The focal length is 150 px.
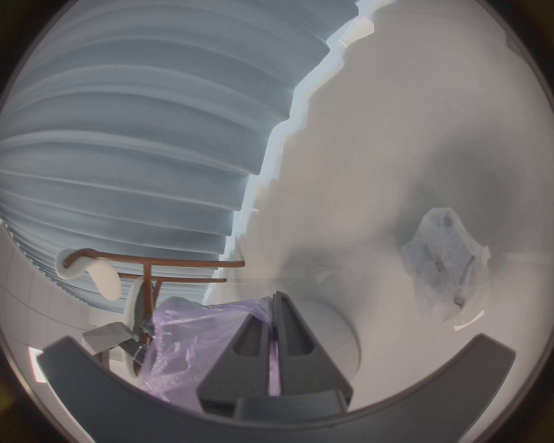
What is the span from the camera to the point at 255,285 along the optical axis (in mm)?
483

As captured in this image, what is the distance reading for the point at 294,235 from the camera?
0.341 metres

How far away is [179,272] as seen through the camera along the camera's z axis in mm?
899

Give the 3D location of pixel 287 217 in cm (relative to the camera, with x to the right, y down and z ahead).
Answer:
(2.8, -1.6, 37.4)

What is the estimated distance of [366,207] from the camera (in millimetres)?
200

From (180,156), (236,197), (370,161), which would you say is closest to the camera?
(370,161)

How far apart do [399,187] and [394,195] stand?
0.014 meters

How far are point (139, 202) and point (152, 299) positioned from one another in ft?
1.346

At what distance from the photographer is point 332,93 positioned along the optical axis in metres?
0.264

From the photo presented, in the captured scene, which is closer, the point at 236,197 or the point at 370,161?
the point at 370,161

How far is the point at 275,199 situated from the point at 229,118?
0.305 meters

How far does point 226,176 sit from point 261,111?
11.07 inches

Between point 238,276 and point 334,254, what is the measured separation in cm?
51.7

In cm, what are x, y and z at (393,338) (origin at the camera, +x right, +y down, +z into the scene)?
(15.2, 14.9, 13.1)

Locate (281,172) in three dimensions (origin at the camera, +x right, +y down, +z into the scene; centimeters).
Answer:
(1.6, -15.0, 42.6)

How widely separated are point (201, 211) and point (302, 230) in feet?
1.722

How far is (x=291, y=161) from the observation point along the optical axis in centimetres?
38.8

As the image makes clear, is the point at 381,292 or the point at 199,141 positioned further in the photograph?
the point at 199,141

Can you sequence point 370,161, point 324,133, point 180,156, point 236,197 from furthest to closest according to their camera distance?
point 236,197 → point 180,156 → point 324,133 → point 370,161

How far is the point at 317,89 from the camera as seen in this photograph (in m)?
0.308

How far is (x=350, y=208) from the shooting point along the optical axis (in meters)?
0.224

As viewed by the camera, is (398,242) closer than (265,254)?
Yes

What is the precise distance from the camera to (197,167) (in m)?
0.507
